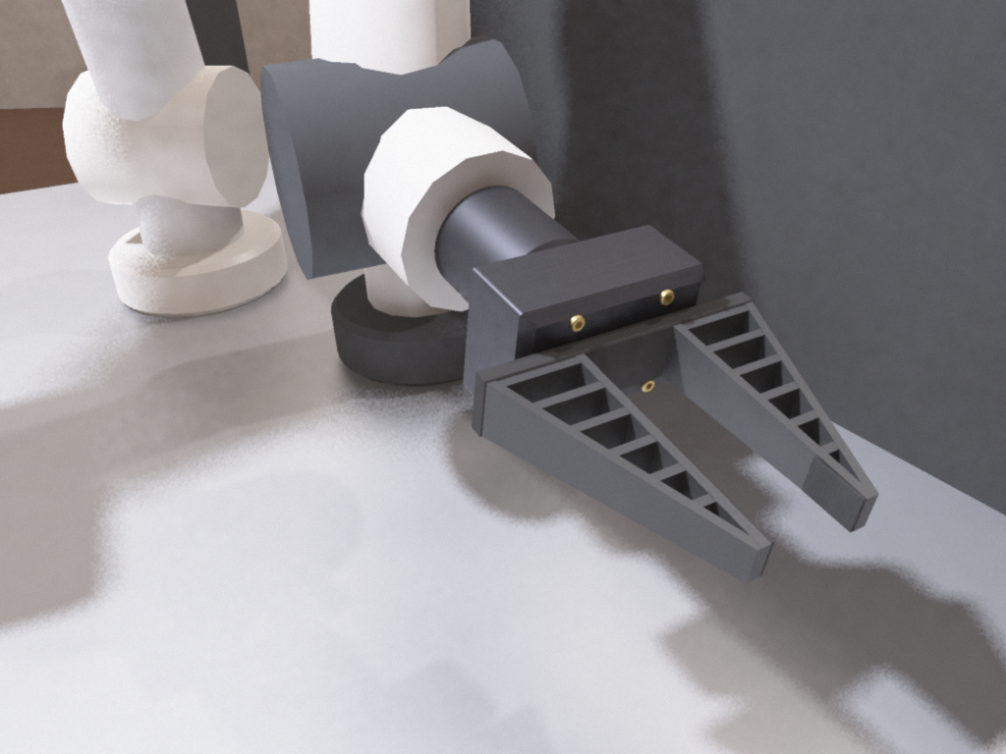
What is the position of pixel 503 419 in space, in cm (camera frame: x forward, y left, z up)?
(27.3, 0.0, -1.2)

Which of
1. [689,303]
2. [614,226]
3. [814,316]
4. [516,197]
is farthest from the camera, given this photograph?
[614,226]

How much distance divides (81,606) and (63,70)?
174.62 inches

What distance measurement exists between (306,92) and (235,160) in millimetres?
303

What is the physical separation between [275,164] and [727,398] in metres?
0.226

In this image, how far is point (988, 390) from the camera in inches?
16.50

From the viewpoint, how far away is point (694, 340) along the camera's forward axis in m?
0.297

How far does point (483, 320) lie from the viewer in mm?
296

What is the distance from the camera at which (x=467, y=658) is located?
0.377m

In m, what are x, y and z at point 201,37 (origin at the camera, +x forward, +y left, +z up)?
(2.211, 0.686, 0.774)

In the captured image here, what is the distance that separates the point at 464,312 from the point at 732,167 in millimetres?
168

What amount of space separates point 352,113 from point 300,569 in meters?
0.198

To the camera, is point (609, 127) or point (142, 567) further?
point (609, 127)

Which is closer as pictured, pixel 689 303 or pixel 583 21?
pixel 689 303

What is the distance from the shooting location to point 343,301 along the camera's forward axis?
58.2cm

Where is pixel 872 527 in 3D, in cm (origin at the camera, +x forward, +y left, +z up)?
(43.0, -16.4, -6.7)

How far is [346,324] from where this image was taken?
0.560 meters

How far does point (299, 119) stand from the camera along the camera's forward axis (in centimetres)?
35.1

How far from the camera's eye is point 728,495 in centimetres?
45.6

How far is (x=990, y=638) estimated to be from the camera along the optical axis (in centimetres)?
37.1

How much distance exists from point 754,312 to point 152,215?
468 millimetres

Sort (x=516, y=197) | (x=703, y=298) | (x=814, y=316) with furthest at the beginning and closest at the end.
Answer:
(x=703, y=298)
(x=814, y=316)
(x=516, y=197)

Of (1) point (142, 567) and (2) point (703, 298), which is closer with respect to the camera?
(1) point (142, 567)
